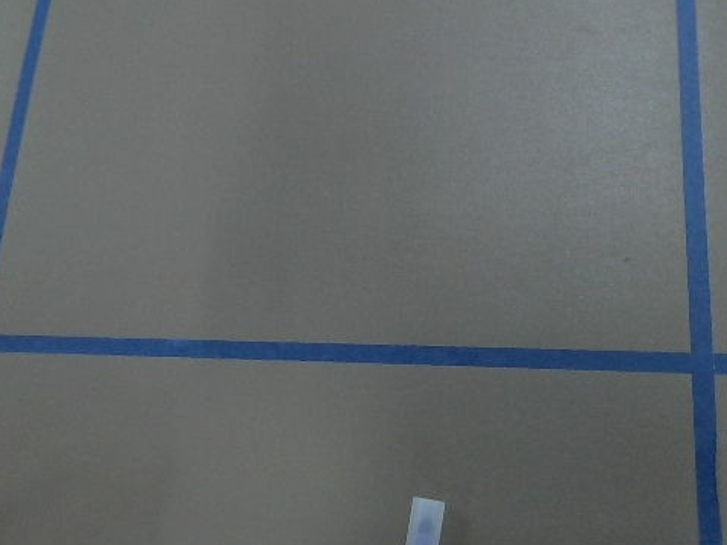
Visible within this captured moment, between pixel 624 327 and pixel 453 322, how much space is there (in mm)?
85

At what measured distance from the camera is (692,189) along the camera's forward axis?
0.355 m

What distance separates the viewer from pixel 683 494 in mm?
316

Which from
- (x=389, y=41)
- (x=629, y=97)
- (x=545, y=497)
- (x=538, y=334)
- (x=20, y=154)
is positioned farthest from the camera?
(x=20, y=154)

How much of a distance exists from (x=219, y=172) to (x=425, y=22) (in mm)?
149

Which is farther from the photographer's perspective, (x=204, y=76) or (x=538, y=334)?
(x=204, y=76)

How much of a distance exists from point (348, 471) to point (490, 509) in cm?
7.2

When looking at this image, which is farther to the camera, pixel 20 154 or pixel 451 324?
pixel 20 154

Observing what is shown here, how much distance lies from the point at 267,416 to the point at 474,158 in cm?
17.7

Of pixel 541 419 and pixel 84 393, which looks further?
pixel 84 393

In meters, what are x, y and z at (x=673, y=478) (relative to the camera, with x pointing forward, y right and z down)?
(0.319, 0.144, 0.096)

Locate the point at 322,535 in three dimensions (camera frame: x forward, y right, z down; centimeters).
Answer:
(34.2, -2.0, 13.0)

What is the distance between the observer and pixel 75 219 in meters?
0.420

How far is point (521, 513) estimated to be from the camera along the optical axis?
32.8 centimetres

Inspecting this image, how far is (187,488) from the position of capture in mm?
362

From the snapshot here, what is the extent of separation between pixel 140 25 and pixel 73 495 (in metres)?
0.286

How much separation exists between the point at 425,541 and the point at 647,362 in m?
0.137

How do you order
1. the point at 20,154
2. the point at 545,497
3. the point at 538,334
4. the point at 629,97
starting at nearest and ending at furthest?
1. the point at 545,497
2. the point at 538,334
3. the point at 629,97
4. the point at 20,154

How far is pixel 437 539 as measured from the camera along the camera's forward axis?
321 millimetres

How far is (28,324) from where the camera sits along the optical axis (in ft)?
1.334

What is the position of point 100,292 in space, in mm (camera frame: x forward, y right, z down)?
(403, -150, 11)

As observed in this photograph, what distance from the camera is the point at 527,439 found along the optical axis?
1.103 feet

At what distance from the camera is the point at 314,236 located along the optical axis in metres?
0.388
